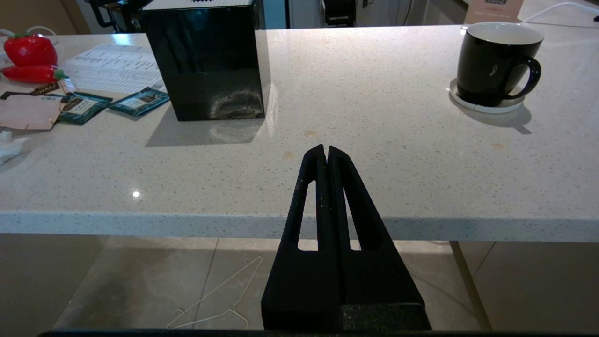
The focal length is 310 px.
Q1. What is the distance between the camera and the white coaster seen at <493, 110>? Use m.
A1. Estimated at 0.426 metres.

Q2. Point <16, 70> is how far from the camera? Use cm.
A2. I'd estimate 49.6 centimetres.

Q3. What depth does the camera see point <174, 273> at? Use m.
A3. Around 1.210 metres.

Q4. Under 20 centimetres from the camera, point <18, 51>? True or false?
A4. False

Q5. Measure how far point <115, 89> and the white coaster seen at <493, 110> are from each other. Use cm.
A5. approx 61.2 centimetres

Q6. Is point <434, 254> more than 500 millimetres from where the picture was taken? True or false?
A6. True

